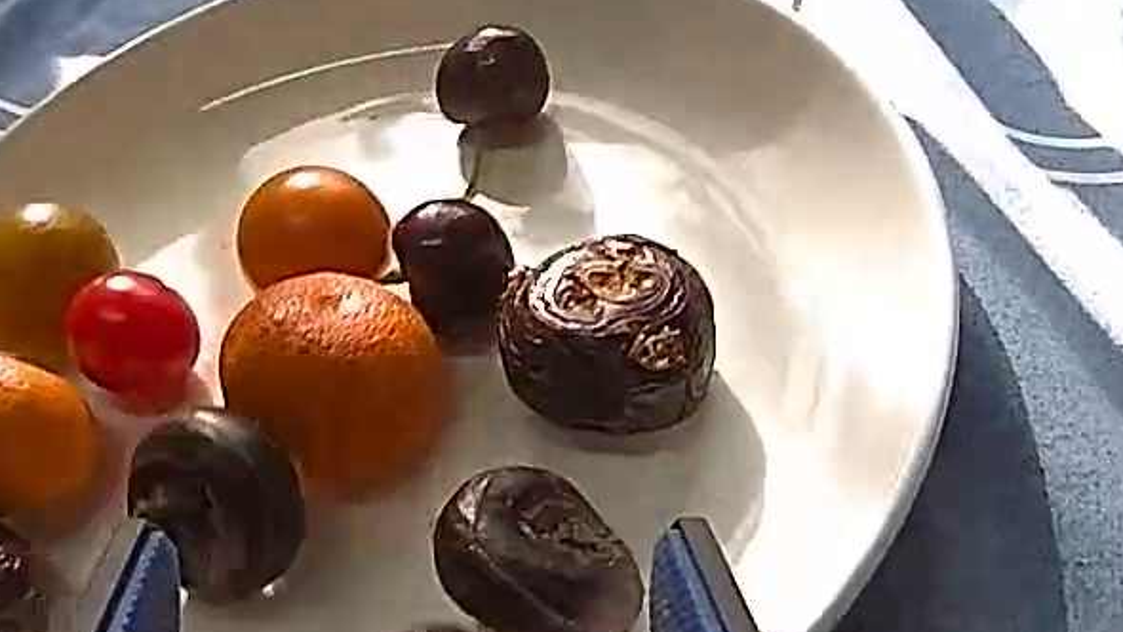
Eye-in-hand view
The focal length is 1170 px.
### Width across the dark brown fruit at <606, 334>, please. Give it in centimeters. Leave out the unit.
4.3

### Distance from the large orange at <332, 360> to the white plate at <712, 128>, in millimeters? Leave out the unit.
119

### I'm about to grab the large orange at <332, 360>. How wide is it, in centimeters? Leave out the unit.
4.5

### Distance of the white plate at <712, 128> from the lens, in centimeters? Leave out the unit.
28.3

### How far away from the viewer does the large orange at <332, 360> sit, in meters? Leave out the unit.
0.223

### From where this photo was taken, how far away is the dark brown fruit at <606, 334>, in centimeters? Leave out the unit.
21.9

